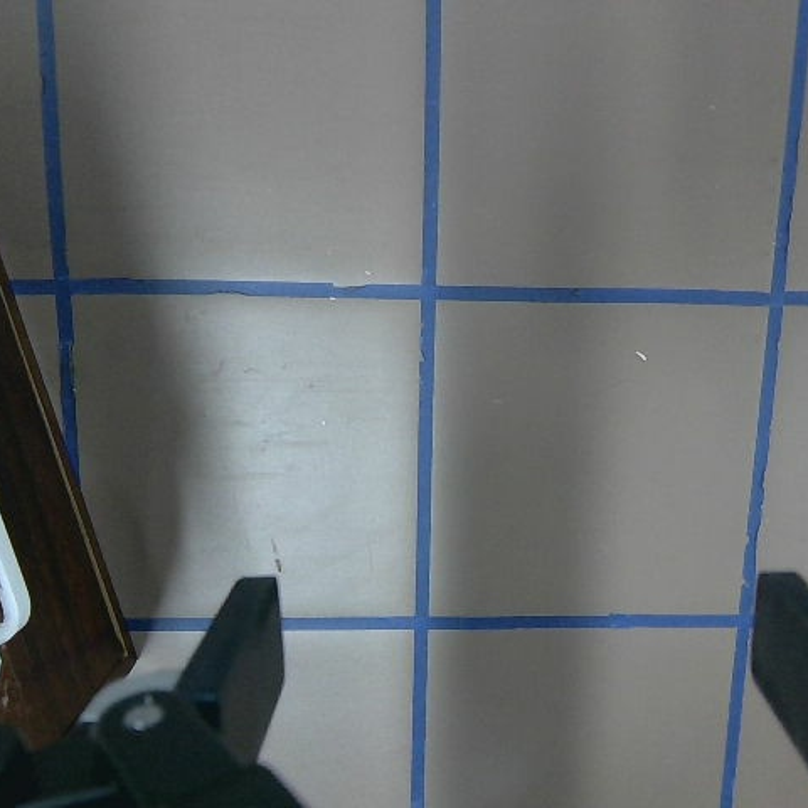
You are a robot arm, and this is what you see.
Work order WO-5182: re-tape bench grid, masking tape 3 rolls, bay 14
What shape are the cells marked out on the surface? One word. Rectangular
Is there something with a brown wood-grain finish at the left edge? Yes, a brown wood-grain item is partly in view at the left.
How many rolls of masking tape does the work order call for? The work order calls for 3 rolls of masking tape.
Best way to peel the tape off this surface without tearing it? Slowly, at a low angle
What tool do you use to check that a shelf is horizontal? A spirit level
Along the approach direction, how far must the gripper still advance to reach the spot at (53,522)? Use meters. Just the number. 0.309
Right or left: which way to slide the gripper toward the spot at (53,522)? left
